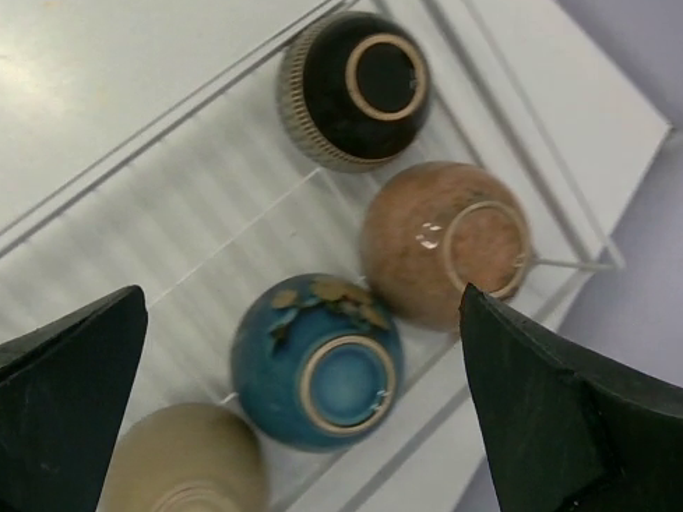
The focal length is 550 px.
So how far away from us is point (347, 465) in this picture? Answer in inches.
18 in
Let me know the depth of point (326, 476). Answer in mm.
457 mm
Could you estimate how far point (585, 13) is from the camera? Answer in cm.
51 cm
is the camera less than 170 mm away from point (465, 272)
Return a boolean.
False
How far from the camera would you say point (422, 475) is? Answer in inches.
19 in
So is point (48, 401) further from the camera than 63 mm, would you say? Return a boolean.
True
